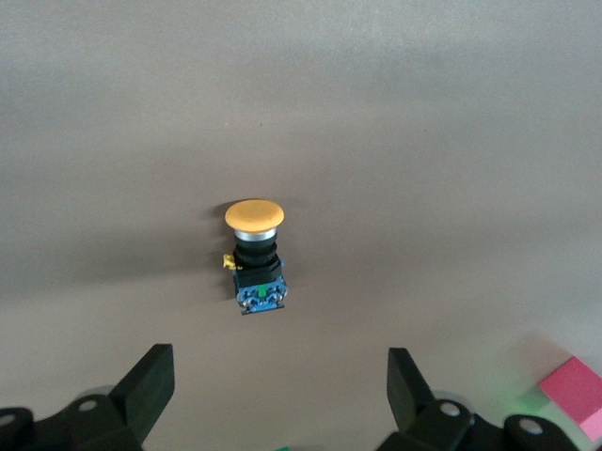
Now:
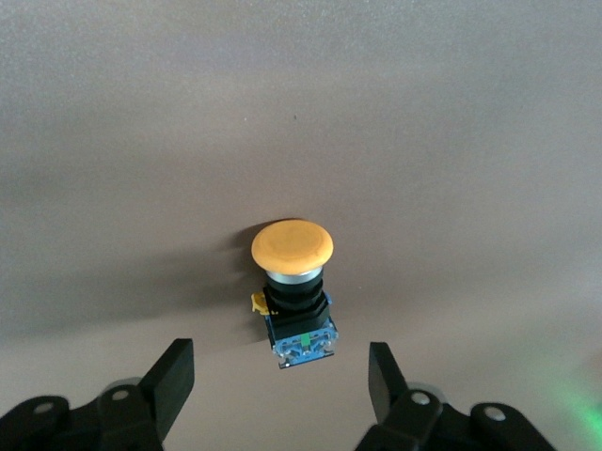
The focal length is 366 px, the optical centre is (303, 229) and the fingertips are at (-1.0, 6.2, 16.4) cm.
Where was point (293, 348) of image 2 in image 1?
[253, 297]
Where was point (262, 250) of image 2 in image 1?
[232, 214]
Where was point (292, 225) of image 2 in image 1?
[256, 202]
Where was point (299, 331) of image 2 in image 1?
[257, 282]
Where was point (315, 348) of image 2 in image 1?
[269, 299]
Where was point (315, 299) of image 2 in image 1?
[270, 257]
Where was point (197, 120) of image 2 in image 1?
[184, 122]
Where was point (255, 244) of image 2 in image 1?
[228, 212]
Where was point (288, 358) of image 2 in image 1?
[248, 306]
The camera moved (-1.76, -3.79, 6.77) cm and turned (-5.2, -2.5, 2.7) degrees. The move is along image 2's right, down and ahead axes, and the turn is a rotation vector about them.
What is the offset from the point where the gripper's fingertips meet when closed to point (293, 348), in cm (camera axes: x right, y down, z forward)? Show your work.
Same point in image 1: (253, 297)
Lens distortion: small
Corrected for the turn = (253, 297) rotated by (5.2, 2.5, -2.7) degrees = (272, 265)
Shift in y = 265 - 348 = -83 px
Pixels from centre = 265 - 229 = 36 px
Depth = (focal length * move down - pixels from centre * move ahead) / shift = (366 * (-3.79) - 36 * 6.77) / (-83) = (-1387.14 - 243.72) / (-83) = -1630.86 / (-83) = 19.6 cm
Right of the camera = (x - centre x) * depth / focal length = (293 - 303) * 19.6 / 366 = -0.5 cm
Down from the camera = (y - centre y) * depth / focal length = (348 - 229) * 19.6 / 366 = 6.4 cm
From the fingertips = (right, down, depth) - fingertips = (-0.5, 6.4, 19.6) - (-1.0, 6.2, 16.4) = (0.5, 0.2, 3.2) cm
Is that point where the fingertips would close? no
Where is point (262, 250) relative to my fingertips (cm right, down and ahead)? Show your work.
Same point in image 1: (232, 214)
Lens distortion: small
Corrected for the turn = (232, 214) rotated by (5.2, 2.5, -2.7) degrees = (247, 184)
Shift in y = 184 - 250 = -66 px
Pixels from centre = 184 - 229 = -45 px
Depth = (focal length * move down - pixels from centre * move ahead) / shift = (366 * (-3.79) - (-45) * 6.77) / (-66) = (-1387.14 - (-304.65)) / (-66) = -1082.49 / (-66) = 16.4 cm
Right of the camera = (x - centre x) * depth / focal length = (262 - 303) * 16.4 / 366 = -1.8 cm
Down from the camera = (y - centre y) * depth / focal length = (250 - 229) * 16.4 / 366 = 0.9 cm
From the fingertips = (right, down, depth) - fingertips = (-1.8, 0.9, 16.4) - (-1.0, 6.2, 16.4) = (-0.8, -5.3, 0.0) cm
Is that point where the fingertips would close? no
